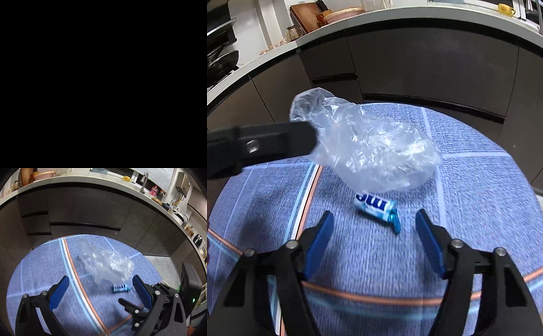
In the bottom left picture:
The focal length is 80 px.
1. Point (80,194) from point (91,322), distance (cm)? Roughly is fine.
66 cm
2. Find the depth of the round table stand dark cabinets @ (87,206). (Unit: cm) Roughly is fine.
52 cm
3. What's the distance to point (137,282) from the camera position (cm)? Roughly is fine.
9 cm
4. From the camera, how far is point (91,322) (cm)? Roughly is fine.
13 cm
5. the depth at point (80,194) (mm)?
426 mm
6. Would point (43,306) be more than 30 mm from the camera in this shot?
yes
